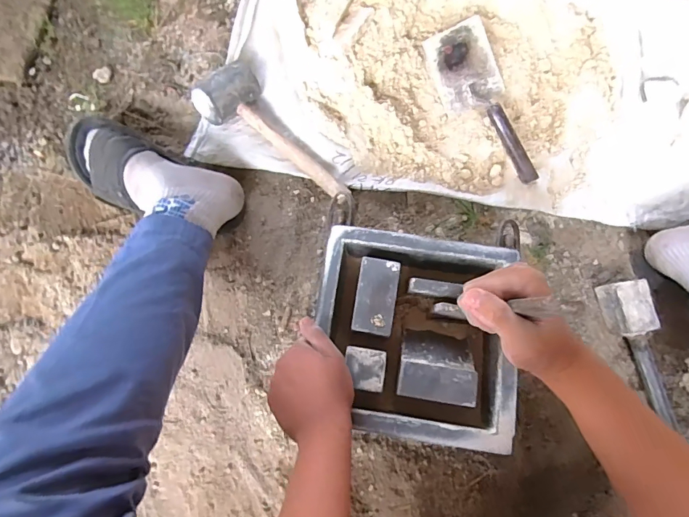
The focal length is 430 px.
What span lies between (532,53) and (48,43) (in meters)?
0.835

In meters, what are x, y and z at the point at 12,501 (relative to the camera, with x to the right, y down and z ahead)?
(-0.236, 0.172, 0.303)

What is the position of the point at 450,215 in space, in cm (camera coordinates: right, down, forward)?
(17.0, -6.9, 68.4)

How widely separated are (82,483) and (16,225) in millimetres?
503

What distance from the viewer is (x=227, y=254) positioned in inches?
26.60

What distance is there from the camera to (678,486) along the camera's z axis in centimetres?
31.8

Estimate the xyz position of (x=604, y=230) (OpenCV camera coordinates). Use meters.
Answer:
(0.417, -0.045, 0.684)

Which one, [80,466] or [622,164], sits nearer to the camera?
[80,466]

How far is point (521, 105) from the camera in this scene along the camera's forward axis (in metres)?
0.716

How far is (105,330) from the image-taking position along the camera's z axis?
1.375ft

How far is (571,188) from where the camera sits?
0.689 m

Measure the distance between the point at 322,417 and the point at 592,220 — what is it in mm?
536

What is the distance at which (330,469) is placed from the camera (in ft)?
1.252

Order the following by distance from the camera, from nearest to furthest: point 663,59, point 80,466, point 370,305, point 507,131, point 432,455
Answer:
1. point 80,466
2. point 370,305
3. point 432,455
4. point 507,131
5. point 663,59

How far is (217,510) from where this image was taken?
591 millimetres

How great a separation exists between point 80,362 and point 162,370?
75 mm

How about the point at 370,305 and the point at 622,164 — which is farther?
the point at 622,164

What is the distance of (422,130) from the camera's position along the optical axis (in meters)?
0.713

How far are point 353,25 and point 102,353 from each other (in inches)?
23.92

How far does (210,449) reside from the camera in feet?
1.995

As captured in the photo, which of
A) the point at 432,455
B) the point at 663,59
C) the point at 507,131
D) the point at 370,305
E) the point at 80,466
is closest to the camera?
the point at 80,466

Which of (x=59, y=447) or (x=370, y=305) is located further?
(x=370, y=305)

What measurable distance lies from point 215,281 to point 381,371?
0.307 m
